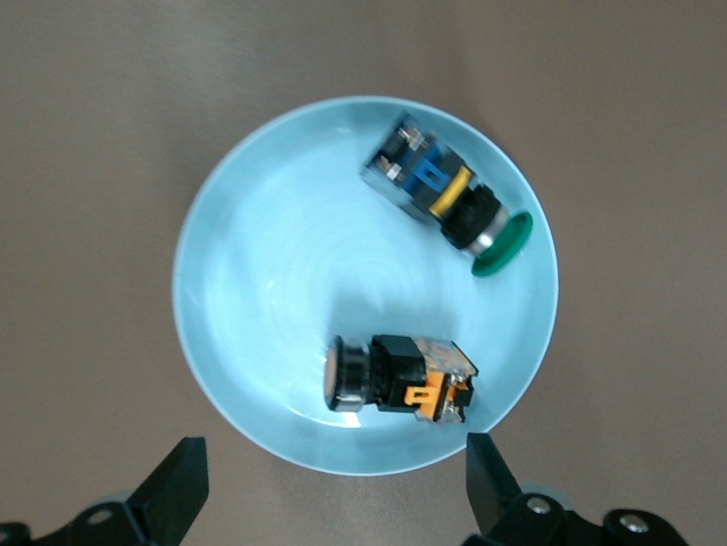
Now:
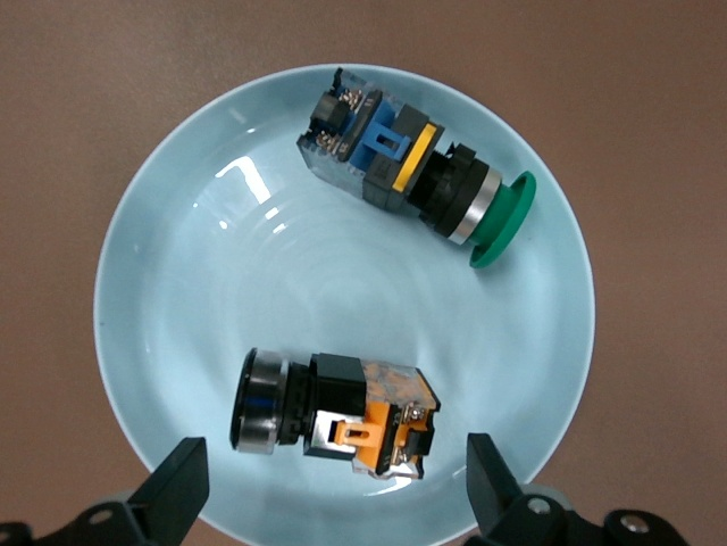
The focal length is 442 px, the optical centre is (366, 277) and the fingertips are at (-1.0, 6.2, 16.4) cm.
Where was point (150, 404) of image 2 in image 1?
[207, 339]
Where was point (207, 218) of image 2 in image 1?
[268, 200]
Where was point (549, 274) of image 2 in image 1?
[526, 287]
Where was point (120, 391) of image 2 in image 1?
[189, 328]
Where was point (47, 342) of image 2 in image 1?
[119, 280]
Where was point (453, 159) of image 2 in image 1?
[477, 196]
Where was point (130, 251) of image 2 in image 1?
[205, 220]
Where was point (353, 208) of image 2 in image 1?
[387, 211]
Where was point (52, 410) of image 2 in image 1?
[119, 333]
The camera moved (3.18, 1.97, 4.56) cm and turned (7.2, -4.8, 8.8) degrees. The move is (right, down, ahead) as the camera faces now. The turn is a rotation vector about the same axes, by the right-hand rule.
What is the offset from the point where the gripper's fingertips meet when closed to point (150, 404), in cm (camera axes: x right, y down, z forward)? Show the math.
Same point in image 1: (207, 339)
Lens distortion: small
Without the rotation = (207, 339) rotated by (-7.2, 4.8, -8.8) degrees = (259, 416)
Disparity in x = 259 - 150 = 109 px
Pixels from centre = 259 - 366 = -107 px
Depth = (focal length · move right - pixels from centre · move ahead) / disparity = (442 · 3.18 - (-107) · 4.56) / 109 = (1405.56 - (-487.92)) / 109 = 1893.48 / 109 = 17.4 cm
Right of the camera = (x - centre x) · depth / focal length = (150 - 366) · 17.4 / 442 = -8.5 cm
Down from the camera = (y - centre y) · depth / focal length = (404 - 277) · 17.4 / 442 = 5.0 cm
Offset = (right, down, depth) - fingertips = (-8.5, 5.0, 17.4) - (-1.0, 6.2, 16.4) = (-7.5, -1.2, 1.0) cm
If I closed now, would that point be between the fingertips? no
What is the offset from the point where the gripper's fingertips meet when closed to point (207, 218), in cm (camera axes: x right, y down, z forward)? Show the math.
Same point in image 1: (268, 200)
Lens distortion: small
Without the rotation = (268, 200) rotated by (-7.2, 4.8, -8.8) degrees = (301, 269)
Disparity in x = 301 - 207 = 94 px
Pixels from centre = 301 - 366 = -65 px
Depth = (focal length · move right - pixels from centre · move ahead) / disparity = (442 · 3.18 - (-65) · 4.56) / 94 = (1405.56 - (-296.4)) / 94 = 1701.96 / 94 = 18.1 cm
Right of the camera = (x - centre x) · depth / focal length = (207 - 366) · 18.1 / 442 = -6.5 cm
Down from the camera = (y - centre y) · depth / focal length = (218 - 277) · 18.1 / 442 = -2.4 cm
Offset = (right, down, depth) - fingertips = (-6.5, -2.4, 18.1) - (-1.0, 6.2, 16.4) = (-5.5, -8.6, 1.7) cm
If I closed now, would that point be between the fingertips? no
